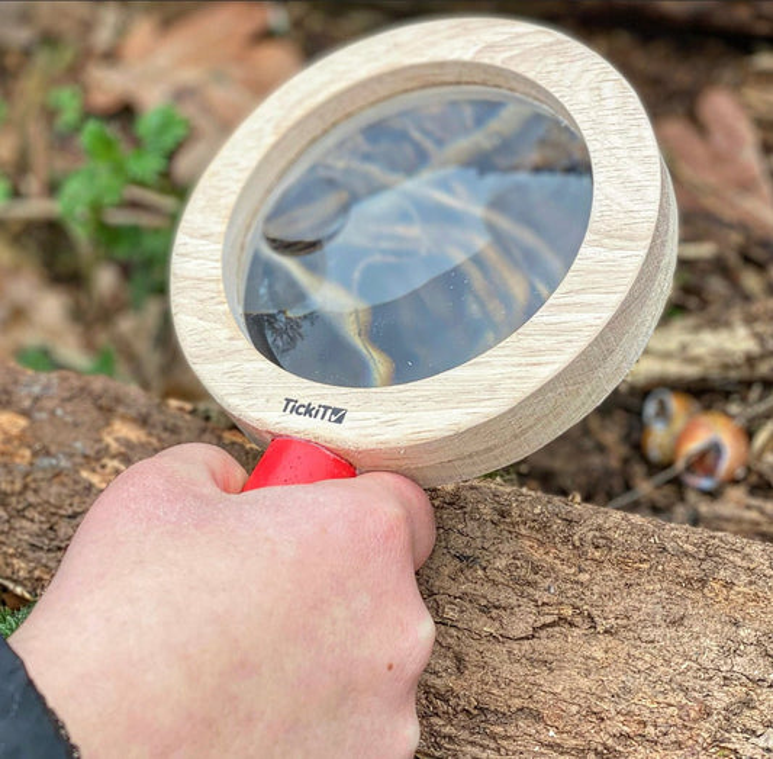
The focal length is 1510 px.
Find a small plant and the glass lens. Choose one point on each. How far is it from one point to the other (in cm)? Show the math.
Small plant: pixel (115, 187), depth ≈ 51.5 cm
Glass lens: pixel (415, 237), depth ≈ 35.9 cm
Gap across the image ≈ 10.4 cm
Depth gap = 51.5 - 35.9 = 15.6 cm
Straight-line distance = sqrt(gap across the image^2 + depth gap^2) = sqrt(10.4^2 + 15.6^2) = 18.7 cm
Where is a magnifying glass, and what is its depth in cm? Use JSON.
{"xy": [428, 253], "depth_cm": 35.2}
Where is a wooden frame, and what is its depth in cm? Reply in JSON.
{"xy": [502, 375], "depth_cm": 29.9}
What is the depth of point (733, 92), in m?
0.546
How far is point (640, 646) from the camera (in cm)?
32.4
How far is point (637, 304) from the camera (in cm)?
30.9
